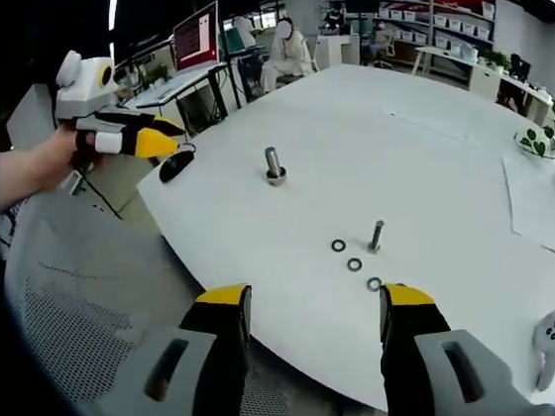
what's the gap in depth from the loose bolt seen at (376, 236) to the seated person seen at (286, 47)
(in cm) Round it. Digits only.
170

How far off is the white table seen at (441, 177) from whoever took this picture? (in cm) Round it. Digits only.
29

Does the camera see the threaded stud seen at (273, 165) from a shorter distance than the point at (426, 46)? Return a boolean.
True

Determine the distance from the white table seen at (441, 177) to the seated person seen at (286, 47). (in cm) Round it. Digits only.
246

Compute the depth of the point at (243, 122) in camera coordinates. (in cm) Round it. Digits only.
60

Check whether the distance from the camera to the point at (266, 186) is below 30 centimeters. Return a boolean.
False

